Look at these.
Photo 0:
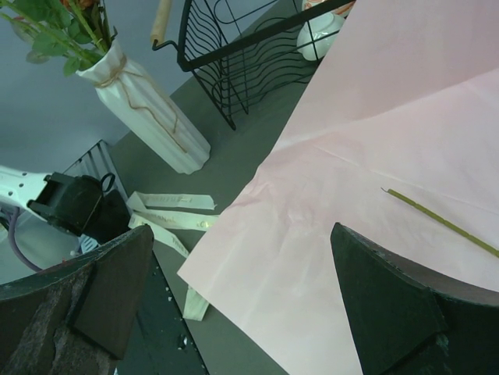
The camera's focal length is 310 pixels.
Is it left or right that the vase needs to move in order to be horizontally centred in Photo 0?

right

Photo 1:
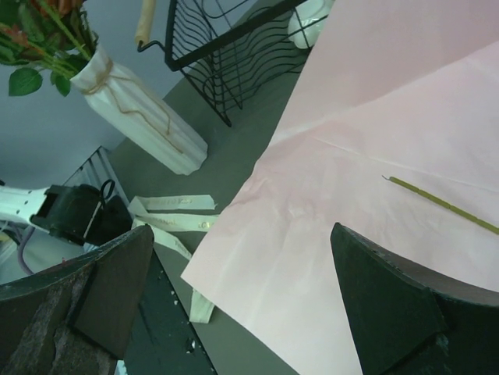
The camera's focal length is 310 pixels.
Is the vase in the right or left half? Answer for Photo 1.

left

